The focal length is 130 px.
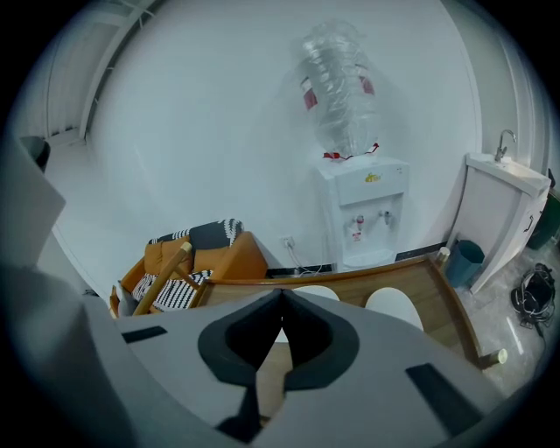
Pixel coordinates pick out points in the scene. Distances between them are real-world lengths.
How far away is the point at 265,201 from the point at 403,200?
0.68 meters

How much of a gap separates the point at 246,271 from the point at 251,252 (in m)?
0.14

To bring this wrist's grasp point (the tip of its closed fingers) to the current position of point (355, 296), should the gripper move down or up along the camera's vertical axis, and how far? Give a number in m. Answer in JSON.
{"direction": "down", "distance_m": 0.093}

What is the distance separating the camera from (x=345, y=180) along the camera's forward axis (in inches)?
14.25

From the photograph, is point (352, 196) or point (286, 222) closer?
point (352, 196)

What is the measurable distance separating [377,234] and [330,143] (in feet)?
1.30

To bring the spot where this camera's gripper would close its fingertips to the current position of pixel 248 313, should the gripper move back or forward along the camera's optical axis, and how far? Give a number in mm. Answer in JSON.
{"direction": "back", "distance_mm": 40}

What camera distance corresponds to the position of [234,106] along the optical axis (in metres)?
0.52

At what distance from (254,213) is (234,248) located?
254 millimetres

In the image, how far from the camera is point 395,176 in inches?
12.98

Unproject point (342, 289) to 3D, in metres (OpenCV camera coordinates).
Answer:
(0.129, 0.138, 0.251)

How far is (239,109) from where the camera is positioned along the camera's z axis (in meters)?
0.53

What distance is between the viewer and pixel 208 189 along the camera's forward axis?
806 mm

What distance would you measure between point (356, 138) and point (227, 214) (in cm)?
85.1

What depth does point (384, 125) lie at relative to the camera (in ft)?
1.44

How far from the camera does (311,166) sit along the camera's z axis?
0.63m

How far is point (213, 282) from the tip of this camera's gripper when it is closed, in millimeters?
365

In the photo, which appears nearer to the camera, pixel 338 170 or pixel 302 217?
pixel 338 170

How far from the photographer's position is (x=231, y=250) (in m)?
0.76

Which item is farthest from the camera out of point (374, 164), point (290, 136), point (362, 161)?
point (290, 136)

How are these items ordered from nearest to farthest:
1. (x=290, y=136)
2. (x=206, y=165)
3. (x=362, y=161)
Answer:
(x=362, y=161)
(x=290, y=136)
(x=206, y=165)

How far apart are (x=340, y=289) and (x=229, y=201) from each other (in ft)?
2.63

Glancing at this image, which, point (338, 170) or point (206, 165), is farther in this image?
point (206, 165)

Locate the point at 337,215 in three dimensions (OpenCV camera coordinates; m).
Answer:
(0.190, -0.031, 0.436)

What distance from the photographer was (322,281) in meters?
0.28

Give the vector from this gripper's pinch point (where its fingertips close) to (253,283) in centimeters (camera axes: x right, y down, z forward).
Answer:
(-7.0, 10.3, 22.5)

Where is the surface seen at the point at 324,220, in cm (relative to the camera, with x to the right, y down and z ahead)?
(25.3, -2.2, 77.7)
